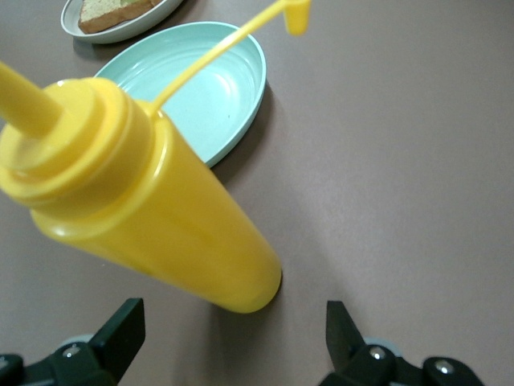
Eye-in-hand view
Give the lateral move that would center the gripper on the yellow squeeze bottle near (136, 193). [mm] left: 20
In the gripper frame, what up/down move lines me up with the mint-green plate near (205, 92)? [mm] up: 139
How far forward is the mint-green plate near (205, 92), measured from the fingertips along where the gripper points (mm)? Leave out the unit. 143
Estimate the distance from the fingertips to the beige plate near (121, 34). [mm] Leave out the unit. 353
